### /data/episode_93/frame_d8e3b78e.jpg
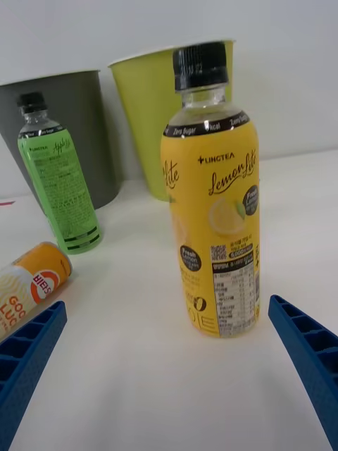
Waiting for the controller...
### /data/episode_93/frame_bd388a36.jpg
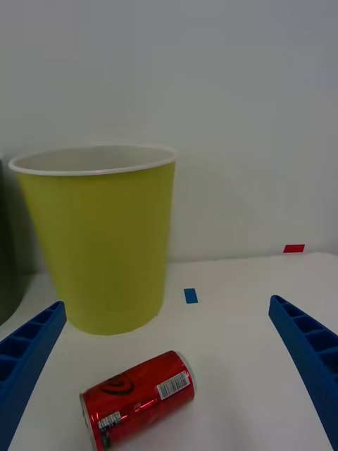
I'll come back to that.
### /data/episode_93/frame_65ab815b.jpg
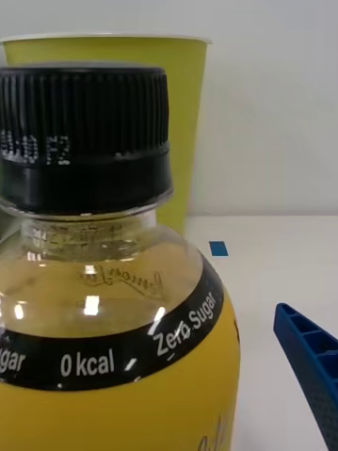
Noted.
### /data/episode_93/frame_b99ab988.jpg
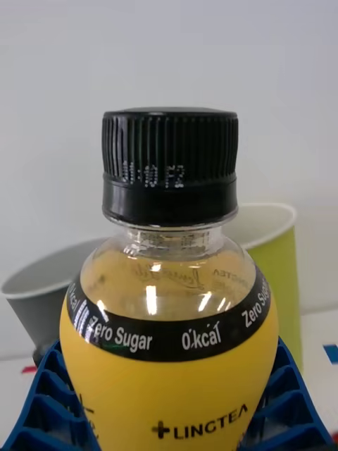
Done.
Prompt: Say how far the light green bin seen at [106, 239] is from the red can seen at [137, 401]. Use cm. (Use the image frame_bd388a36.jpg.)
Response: 16.2

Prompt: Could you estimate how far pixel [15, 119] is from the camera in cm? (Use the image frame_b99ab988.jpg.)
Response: 43.9

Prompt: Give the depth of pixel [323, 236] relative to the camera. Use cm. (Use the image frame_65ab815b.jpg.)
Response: 49.3

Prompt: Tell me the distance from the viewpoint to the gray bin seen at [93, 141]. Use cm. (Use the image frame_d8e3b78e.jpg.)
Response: 47.6

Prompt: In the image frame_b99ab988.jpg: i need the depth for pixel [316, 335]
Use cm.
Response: 45.9

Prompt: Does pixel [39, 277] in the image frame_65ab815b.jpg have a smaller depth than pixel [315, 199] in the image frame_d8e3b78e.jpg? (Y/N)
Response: Y.

